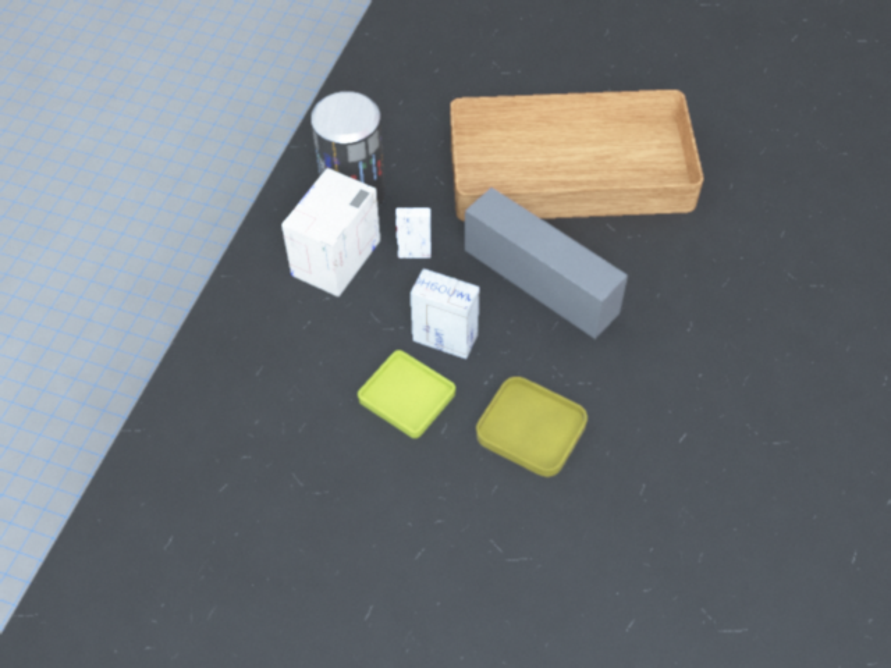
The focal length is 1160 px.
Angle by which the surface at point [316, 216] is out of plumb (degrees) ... 90
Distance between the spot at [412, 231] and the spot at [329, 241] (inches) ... 3.8
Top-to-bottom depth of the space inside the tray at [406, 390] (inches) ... 0.3
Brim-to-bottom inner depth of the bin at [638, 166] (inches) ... 1.6
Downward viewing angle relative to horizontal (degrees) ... 56
